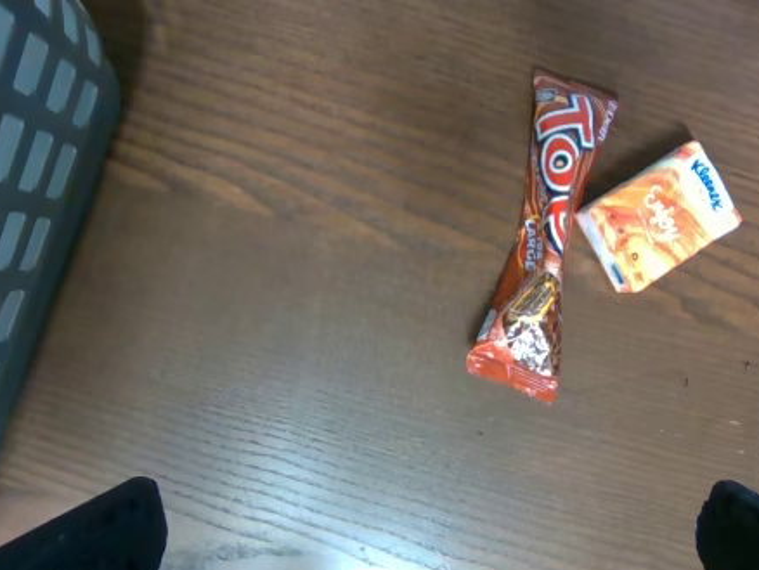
- With sorted(objs, key=lambda o: -o.x), would the red-orange candy bar appear before or after a detection at the image's centre column?
A: after
B: before
- B
- If only the right half of the picture were kept, would the orange box at 650,224 be cropped out?
A: yes
B: no
- B
- If you faced the camera, which of your ears, left or right, would be nearer to the red-orange candy bar?
A: left
B: right
- A
